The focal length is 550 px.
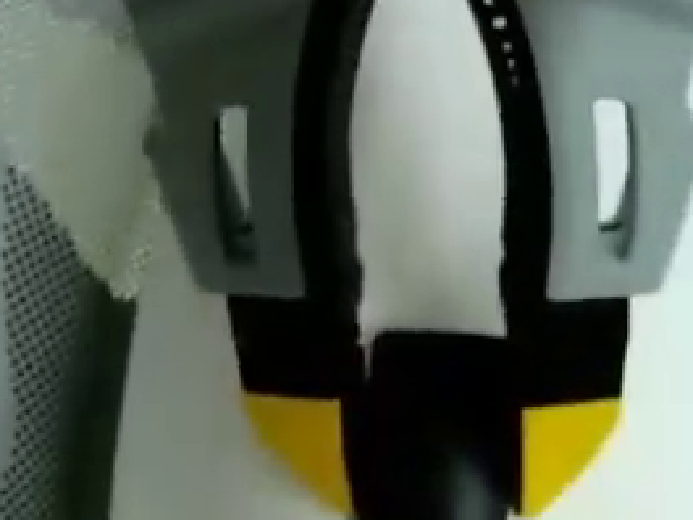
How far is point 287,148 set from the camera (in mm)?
89

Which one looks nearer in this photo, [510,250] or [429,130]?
[510,250]

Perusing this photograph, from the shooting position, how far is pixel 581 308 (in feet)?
0.31

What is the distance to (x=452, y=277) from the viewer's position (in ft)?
0.56

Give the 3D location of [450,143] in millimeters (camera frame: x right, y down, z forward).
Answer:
(35, -40, 185)

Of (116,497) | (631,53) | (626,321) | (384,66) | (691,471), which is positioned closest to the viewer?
(631,53)

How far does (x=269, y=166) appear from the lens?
9.1 cm

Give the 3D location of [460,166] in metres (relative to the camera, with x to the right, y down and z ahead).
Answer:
(0.038, -0.031, 0.181)

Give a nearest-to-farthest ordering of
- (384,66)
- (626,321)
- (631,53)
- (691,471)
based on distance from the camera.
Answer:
(631,53) → (626,321) → (691,471) → (384,66)

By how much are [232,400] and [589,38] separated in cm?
14.1

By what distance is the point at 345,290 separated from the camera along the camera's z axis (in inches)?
4.38

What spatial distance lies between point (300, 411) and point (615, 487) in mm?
100

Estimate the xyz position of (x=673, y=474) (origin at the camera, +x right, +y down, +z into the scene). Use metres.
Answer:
(0.098, 0.066, 0.140)

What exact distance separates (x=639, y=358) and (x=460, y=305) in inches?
2.33

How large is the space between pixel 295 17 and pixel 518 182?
0.154ft

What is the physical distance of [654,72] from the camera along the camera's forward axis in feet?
0.24

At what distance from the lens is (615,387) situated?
10.0cm

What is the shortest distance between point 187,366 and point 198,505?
0.147 feet

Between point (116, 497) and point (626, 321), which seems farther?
point (116, 497)

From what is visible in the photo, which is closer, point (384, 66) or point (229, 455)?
point (229, 455)

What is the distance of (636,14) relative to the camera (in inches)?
2.71

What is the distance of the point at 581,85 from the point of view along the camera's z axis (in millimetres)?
77

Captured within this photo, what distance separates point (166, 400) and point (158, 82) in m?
0.12
